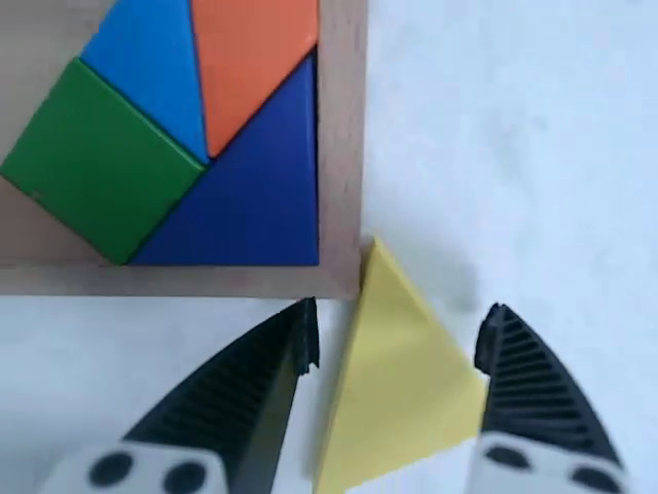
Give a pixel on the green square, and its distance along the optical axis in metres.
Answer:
(99,180), 0.107 metres

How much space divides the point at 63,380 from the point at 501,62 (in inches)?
5.88

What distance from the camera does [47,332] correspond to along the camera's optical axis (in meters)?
0.134

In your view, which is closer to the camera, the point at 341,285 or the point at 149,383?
the point at 341,285

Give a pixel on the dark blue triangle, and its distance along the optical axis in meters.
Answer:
(257, 197), 0.106 meters

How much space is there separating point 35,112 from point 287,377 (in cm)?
8.1

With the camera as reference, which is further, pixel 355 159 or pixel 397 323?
pixel 397 323

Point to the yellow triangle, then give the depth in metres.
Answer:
(402, 402), 0.140 metres

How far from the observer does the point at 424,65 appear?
0.103 meters

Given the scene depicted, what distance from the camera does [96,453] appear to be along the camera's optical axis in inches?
2.90

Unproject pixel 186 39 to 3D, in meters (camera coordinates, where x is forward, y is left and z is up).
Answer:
(0.095, 0.031, 0.043)

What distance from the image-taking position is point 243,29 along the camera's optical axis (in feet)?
0.310

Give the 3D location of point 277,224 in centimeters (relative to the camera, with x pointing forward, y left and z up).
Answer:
(10.8, 1.5, 0.5)

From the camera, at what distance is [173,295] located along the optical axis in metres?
0.120

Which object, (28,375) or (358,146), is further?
(28,375)

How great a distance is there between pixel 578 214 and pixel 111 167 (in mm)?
112

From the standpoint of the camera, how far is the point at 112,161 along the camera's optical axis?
0.105 metres

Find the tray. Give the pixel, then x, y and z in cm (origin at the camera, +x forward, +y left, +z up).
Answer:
(341, 155), at (10.5, 0.0, 2.1)

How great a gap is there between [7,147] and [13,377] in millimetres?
73

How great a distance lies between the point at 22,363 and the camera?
13.9 cm

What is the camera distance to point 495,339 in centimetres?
10.7
